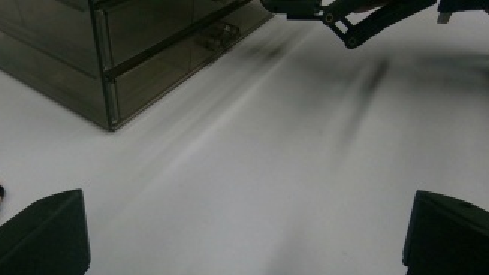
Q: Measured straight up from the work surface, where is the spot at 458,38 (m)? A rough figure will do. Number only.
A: 0.00
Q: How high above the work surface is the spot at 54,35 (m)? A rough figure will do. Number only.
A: 0.05
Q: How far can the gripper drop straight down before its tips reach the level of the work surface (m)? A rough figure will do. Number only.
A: 0.05
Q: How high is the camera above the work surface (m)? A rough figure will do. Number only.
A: 0.14
